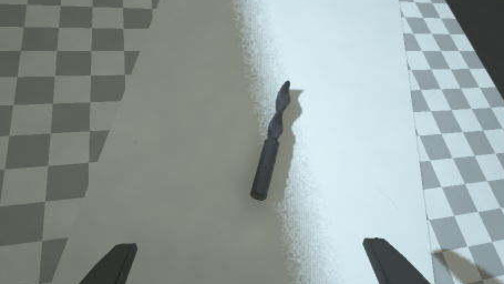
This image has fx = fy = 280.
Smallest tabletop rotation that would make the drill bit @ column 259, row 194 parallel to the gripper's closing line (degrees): 74
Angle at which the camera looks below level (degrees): 59
